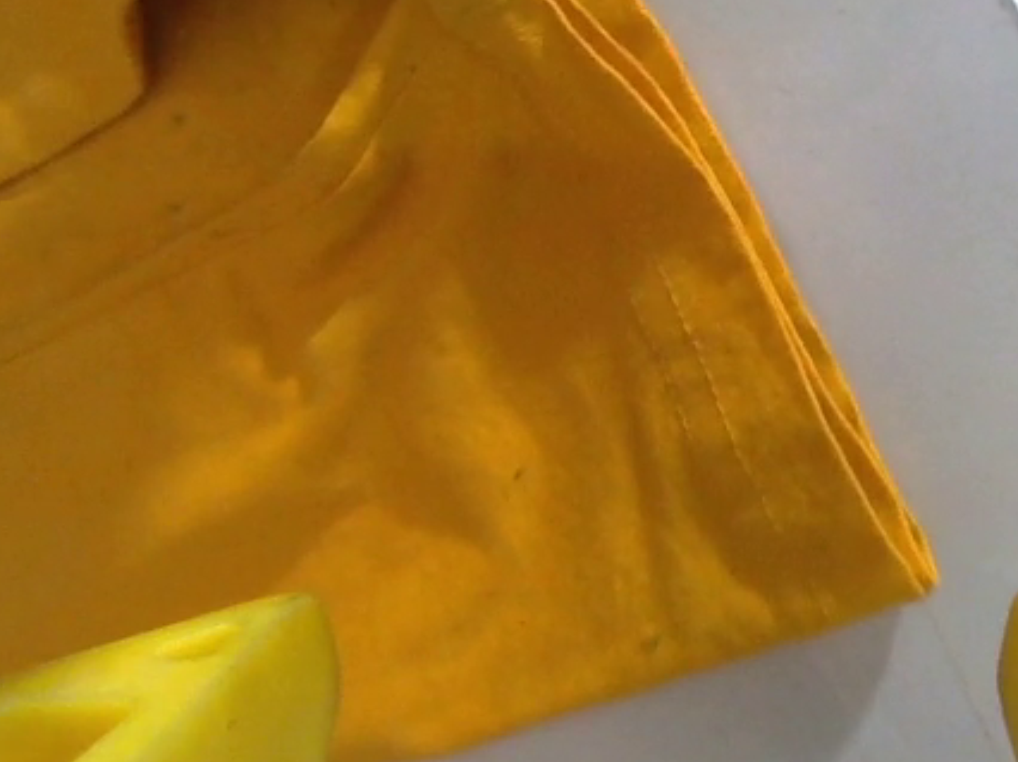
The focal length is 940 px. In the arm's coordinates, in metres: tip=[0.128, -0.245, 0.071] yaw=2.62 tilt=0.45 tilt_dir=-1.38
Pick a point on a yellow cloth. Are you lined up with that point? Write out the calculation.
Yellow cloth: pixel (350, 273)
Going straight down, the gripper lands at: (761, 495)
Gap right in the picture: about -0.070 m
Gap up in the picture: about 0.031 m
Picture right, in the arm's axes = (cos(yaw), sin(yaw)) = (cos(2.62), sin(2.62)) = (-0.867, 0.498)
Picture up, in the arm's axes = (-sin(yaw), cos(yaw)) = (-0.498, -0.867)
Move = gap right * picture right + gap up * picture up = -0.070 * (-0.867, 0.498) + 0.031 * (-0.498, -0.867) = (0.045, -0.062) m
New position = tip + move = (0.128, -0.245) + (0.045, -0.062) = (0.173, -0.307) m
Length of the move = sqrt(0.045^2 + (-0.062)^2) = 0.077 m
Lined up (within 0.02 m)? 0.077 >= 0.02, so no
